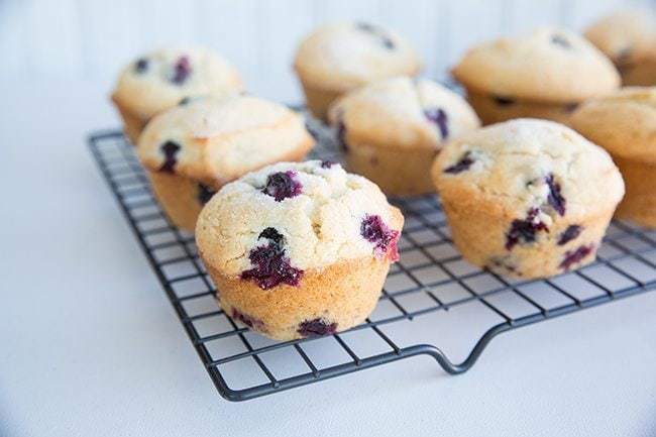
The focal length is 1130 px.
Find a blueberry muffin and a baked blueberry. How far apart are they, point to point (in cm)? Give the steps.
Blueberry muffin: pixel (299, 247), depth ≈ 38.7 cm
Baked blueberry: pixel (283, 185), depth ≈ 40.4 cm
Gap in the image plane ≈ 2.3 cm
Depth gap = 40.4 - 38.7 = 1.7 cm
Total distance = sqrt(gap in the image plane^2 + depth gap^2) = sqrt(2.3^2 + 1.7^2) = 2.9 cm
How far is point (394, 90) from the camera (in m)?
0.52
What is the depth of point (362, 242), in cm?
39.5
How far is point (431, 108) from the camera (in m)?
0.51
